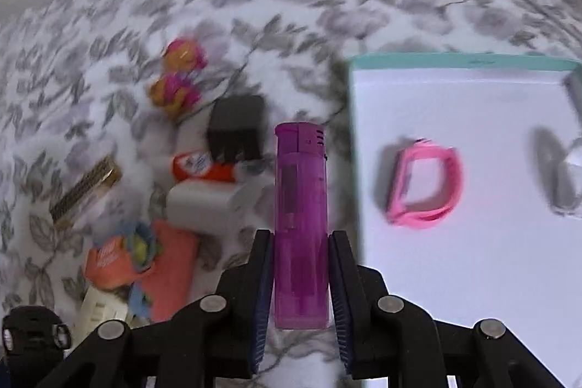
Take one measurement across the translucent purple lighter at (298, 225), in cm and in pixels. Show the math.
Physical size ≈ 1.9 cm
Endpoints: (274, 225), (326, 225)
Apparent size = 326 − 274 = 52 px
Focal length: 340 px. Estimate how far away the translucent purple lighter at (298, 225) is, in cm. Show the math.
Depth = focal length × physical size ÷ apparent size = 340 × 1.9 ÷ 52 = 12.4 cm
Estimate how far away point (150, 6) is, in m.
0.386
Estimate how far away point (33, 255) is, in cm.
23.2
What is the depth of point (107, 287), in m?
0.195
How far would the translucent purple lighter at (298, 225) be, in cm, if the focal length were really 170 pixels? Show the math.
Depth = focal length × physical size ÷ apparent size = 170 × 1.9 ÷ 52 = 6.2 cm
